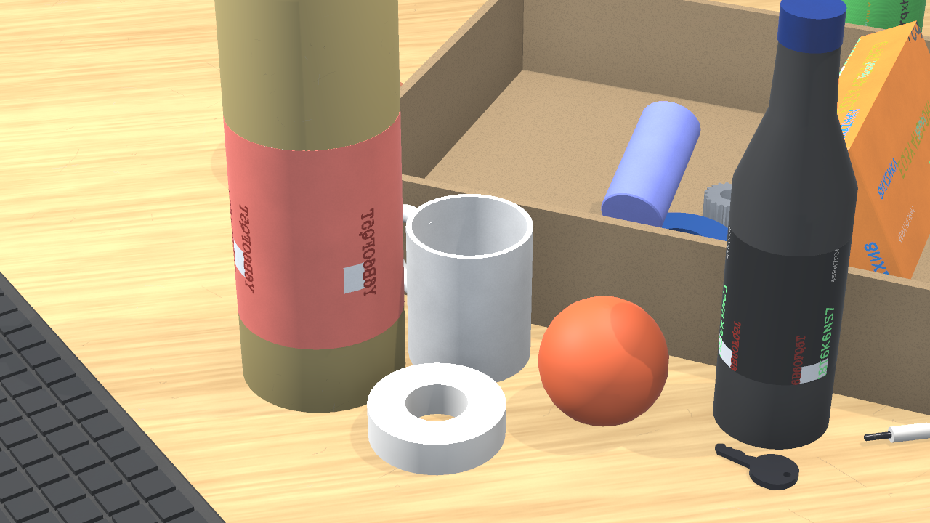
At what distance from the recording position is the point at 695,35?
1260mm

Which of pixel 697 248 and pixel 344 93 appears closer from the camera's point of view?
pixel 344 93

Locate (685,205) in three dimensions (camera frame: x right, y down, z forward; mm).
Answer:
(136, -34, 1163)

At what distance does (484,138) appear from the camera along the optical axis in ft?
4.065

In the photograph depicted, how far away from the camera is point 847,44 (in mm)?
1220

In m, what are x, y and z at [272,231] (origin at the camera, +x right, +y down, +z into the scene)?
(-0.095, -0.015, 0.933)

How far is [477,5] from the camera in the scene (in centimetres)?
142.7

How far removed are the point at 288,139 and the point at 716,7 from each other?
437 mm

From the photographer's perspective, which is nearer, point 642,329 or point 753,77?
point 642,329

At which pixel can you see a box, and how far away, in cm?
(888, 147), 107.5 cm

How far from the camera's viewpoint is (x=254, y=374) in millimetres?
994

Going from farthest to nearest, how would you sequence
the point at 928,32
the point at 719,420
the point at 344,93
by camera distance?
the point at 928,32
the point at 719,420
the point at 344,93

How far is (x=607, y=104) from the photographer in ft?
4.201

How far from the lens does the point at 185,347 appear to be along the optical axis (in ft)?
3.405

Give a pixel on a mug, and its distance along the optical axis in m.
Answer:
[469, 290], 0.975 m

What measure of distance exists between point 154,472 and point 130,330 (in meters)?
0.154

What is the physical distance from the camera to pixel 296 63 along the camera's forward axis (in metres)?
0.881

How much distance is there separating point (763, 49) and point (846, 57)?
5.5 centimetres
